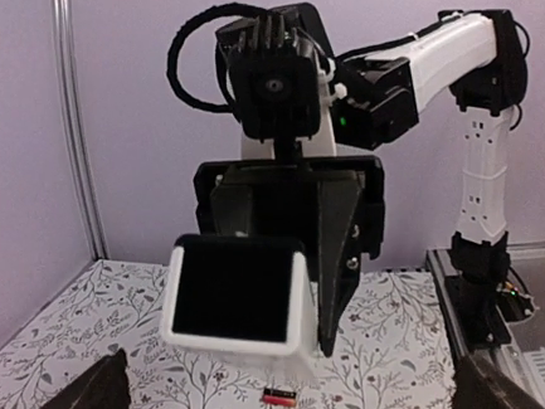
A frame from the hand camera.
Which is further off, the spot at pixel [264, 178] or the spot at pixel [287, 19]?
The spot at pixel [264, 178]
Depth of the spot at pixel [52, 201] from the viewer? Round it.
80 cm
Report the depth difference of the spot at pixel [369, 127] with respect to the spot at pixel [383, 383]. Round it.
-23 cm
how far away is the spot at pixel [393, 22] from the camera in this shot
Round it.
69 cm
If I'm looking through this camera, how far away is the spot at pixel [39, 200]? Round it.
76 cm
